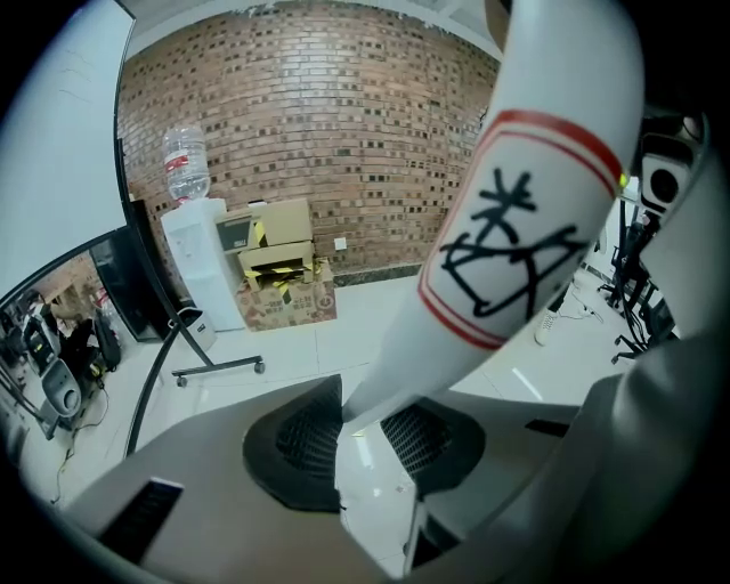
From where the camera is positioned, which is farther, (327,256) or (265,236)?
(327,256)

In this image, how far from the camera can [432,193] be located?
1338mm

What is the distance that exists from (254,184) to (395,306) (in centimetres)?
134.8

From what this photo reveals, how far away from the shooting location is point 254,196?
1019mm

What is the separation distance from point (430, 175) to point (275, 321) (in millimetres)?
1658

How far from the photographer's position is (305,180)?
1.066 meters

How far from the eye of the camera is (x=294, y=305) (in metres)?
1.044

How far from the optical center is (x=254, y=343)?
97.6 centimetres

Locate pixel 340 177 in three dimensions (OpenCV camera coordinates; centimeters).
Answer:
(-12.9, -77.3, 111.3)

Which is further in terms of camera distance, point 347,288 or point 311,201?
point 347,288

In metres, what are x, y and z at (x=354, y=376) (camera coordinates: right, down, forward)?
(-0.023, 0.469, 0.813)

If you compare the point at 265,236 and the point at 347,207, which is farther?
the point at 347,207

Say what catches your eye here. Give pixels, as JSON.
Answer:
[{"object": "white handle", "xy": [514, 251]}]

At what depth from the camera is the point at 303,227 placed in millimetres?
906

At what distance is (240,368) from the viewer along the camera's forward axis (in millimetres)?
810

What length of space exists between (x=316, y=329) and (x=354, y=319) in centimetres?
26.3

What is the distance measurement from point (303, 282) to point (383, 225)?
819 mm

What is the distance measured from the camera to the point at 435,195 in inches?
53.32
